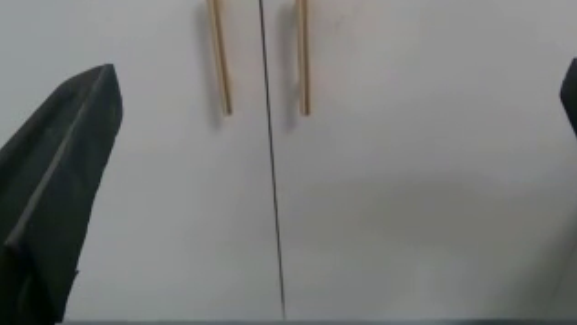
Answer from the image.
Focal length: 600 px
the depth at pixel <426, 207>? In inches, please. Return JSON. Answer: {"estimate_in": 31}
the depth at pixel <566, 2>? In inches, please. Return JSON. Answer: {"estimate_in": 22}
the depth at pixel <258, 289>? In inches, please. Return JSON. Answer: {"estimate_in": 37}
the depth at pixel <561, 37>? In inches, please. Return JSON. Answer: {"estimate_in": 23}
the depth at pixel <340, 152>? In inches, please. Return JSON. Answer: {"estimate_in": 28}
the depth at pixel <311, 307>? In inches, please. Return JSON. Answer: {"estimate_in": 38}
